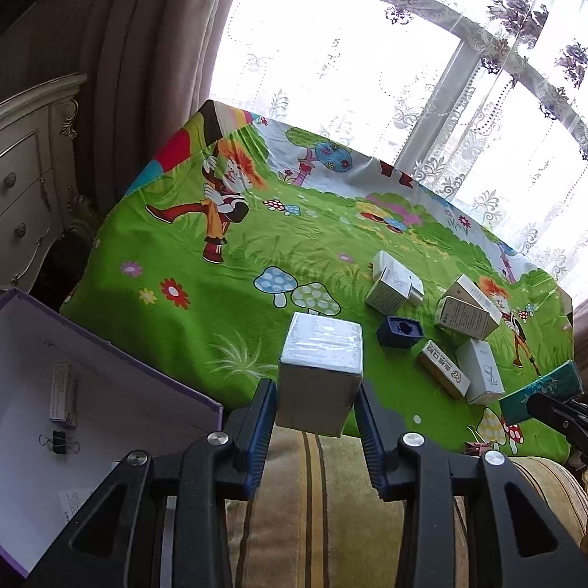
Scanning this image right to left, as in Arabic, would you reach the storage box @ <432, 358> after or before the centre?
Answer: before
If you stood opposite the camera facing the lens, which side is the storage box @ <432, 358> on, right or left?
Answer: left
